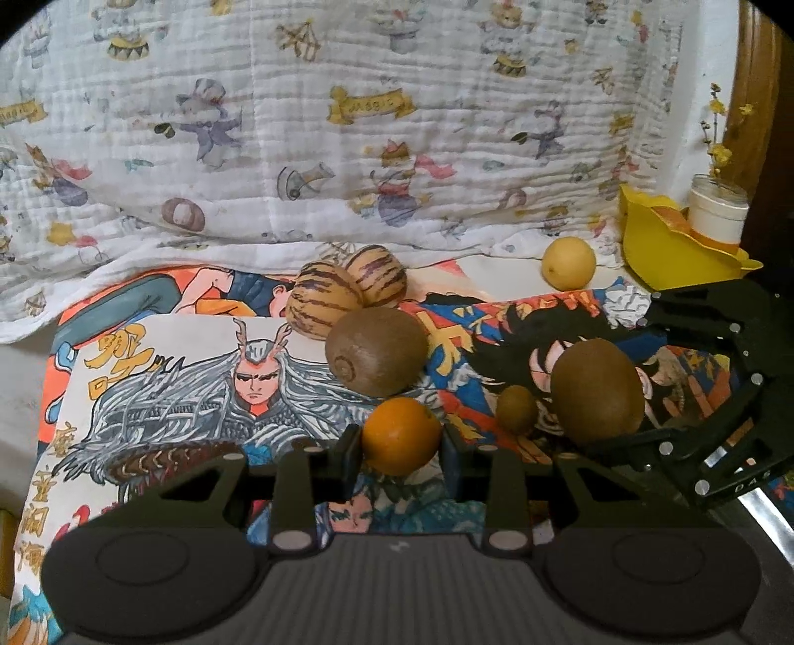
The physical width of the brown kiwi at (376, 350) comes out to 6 centimetres.
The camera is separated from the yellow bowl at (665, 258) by 34 centimetres.
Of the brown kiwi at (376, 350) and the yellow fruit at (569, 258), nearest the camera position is the brown kiwi.
